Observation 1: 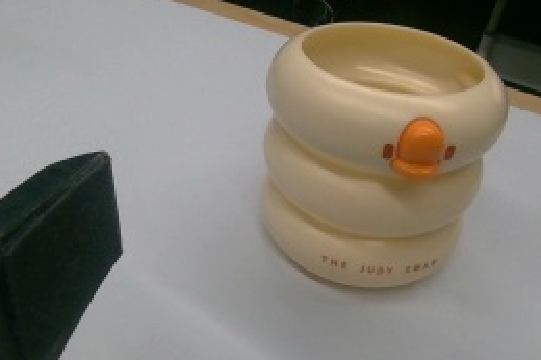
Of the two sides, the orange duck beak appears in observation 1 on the right.
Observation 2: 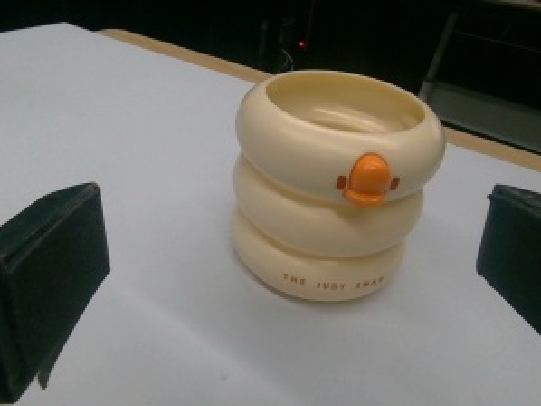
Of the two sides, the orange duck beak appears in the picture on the right.
